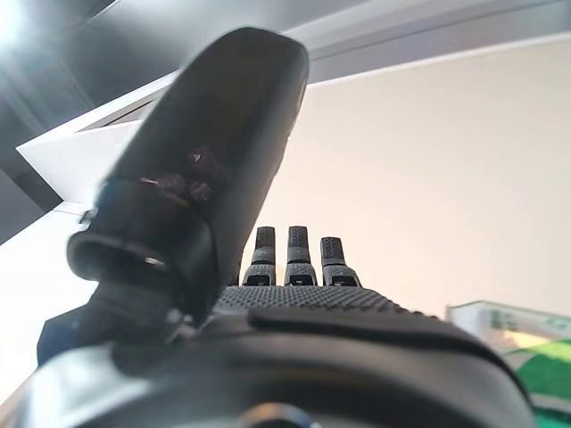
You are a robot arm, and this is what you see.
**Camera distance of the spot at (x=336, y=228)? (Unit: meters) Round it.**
0.44 meters.

